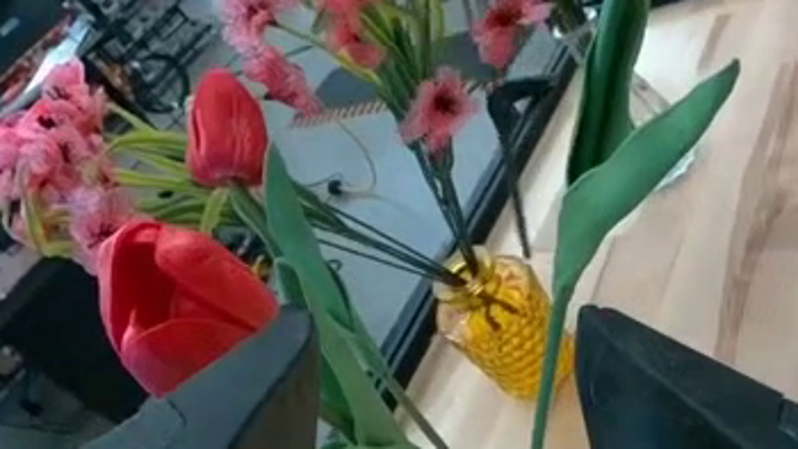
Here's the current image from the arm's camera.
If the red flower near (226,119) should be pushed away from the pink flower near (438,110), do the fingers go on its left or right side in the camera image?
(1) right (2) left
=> (1) right
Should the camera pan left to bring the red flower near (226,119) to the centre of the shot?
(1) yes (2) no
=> (1) yes
